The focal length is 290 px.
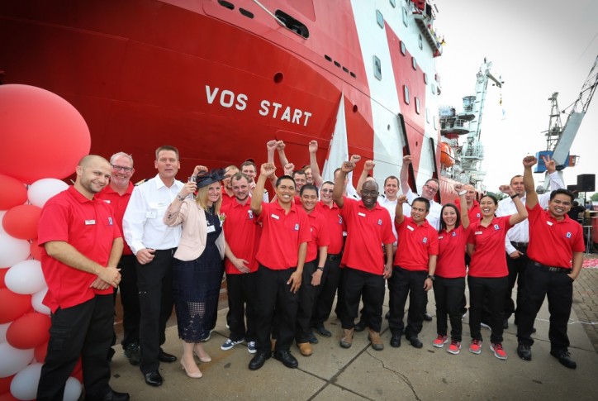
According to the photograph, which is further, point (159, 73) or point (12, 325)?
point (159, 73)

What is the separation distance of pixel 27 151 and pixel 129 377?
222cm

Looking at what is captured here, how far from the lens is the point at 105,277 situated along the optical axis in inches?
85.2

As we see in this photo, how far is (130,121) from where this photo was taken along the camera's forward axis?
457cm

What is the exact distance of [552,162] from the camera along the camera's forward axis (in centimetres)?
385

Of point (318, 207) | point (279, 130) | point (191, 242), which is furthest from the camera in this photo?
point (279, 130)

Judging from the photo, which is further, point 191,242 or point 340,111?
point 340,111

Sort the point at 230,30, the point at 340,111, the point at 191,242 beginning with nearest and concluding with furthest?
the point at 191,242
the point at 230,30
the point at 340,111

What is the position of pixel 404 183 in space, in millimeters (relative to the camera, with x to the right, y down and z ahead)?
(1823, -286, 5078)

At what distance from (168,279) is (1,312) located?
1187 mm

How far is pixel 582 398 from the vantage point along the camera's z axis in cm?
280

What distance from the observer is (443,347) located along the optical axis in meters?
3.73

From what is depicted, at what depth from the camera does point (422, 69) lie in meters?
14.4

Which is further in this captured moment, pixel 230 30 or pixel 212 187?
pixel 230 30

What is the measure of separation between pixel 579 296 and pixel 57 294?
28.7 ft

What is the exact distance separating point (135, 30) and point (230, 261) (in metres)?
3.63

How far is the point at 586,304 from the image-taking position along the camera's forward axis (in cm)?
564

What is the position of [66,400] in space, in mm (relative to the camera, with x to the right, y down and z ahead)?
(-1803, 1550, 2275)

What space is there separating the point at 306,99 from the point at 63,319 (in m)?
5.64

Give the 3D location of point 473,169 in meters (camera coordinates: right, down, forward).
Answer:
(20.58, -3.70, 34.56)

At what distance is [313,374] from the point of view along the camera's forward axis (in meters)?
3.00

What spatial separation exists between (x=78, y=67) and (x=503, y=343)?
6.91 meters

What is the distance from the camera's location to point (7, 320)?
2062 millimetres
